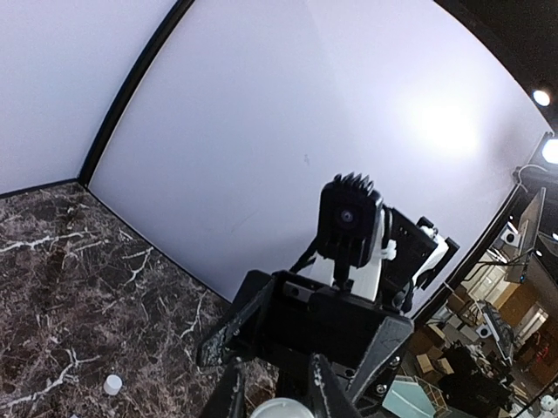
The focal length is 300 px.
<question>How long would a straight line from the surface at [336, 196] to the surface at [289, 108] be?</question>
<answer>558 mm</answer>
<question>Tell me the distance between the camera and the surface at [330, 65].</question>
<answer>642 mm</answer>
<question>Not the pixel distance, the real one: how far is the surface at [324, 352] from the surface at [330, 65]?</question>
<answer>639 mm</answer>
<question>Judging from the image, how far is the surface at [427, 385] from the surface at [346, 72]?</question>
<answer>3050 mm</answer>
